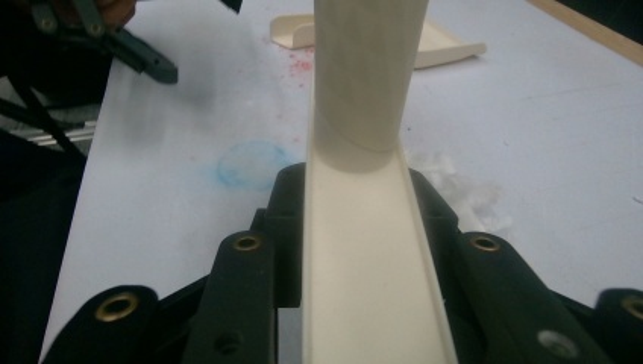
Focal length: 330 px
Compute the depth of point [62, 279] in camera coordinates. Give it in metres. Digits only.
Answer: 0.160
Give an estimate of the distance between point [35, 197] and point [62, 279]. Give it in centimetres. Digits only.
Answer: 13.0
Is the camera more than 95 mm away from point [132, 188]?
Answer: yes
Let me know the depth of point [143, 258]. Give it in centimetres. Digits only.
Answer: 16.9
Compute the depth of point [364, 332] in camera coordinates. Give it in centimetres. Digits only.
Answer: 6.4
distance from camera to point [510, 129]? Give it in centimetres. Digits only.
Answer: 25.2
